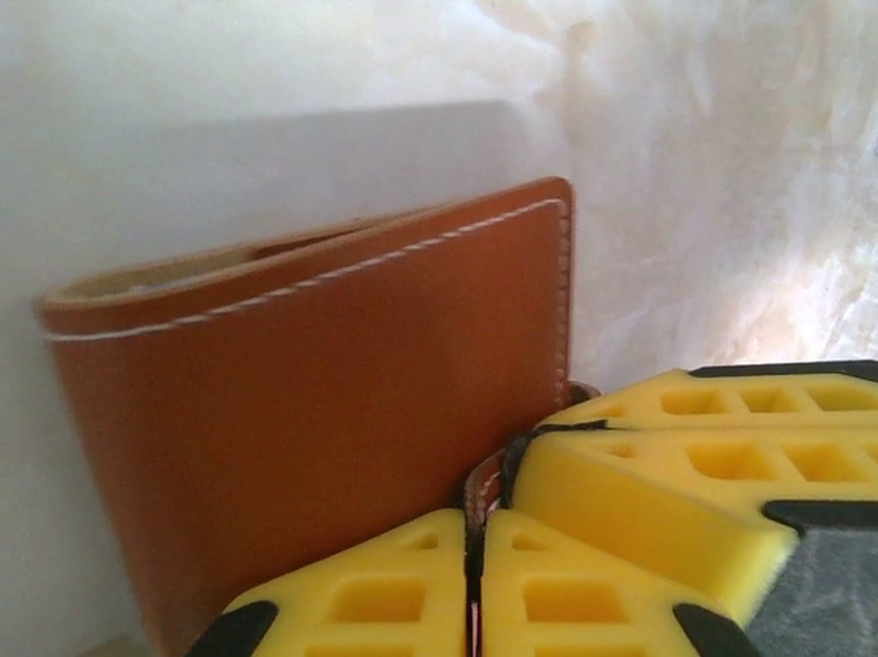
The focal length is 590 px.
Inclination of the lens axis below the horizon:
47°
